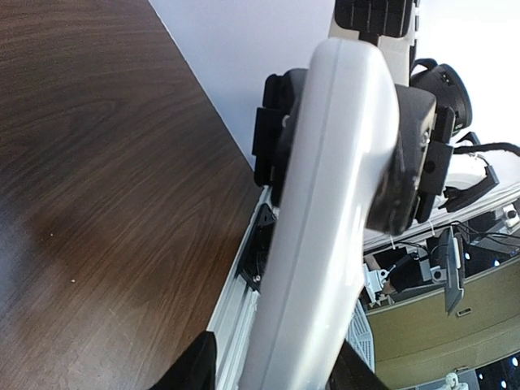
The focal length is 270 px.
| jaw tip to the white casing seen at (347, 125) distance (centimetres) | 8 |
